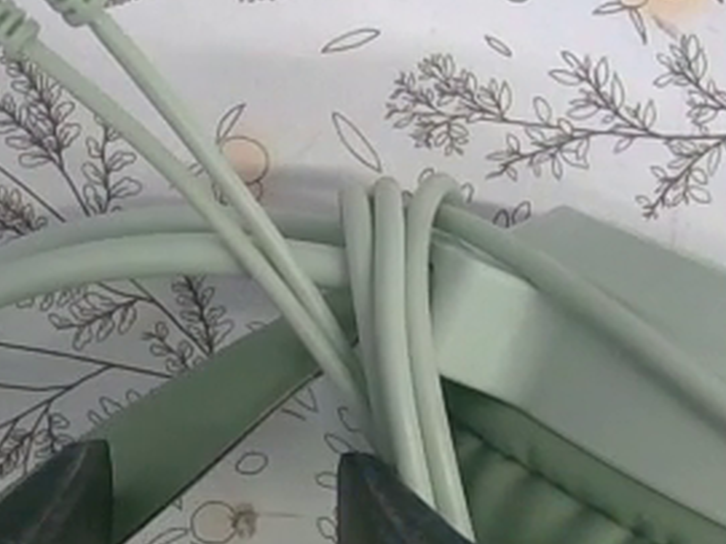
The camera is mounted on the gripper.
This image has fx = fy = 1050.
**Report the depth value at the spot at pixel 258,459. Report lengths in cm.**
20.1

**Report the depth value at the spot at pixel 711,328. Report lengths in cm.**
13.0

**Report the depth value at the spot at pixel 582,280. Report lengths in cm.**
13.6

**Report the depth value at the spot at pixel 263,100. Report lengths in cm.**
19.6

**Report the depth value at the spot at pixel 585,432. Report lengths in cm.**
13.1

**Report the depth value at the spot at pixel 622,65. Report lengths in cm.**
21.2

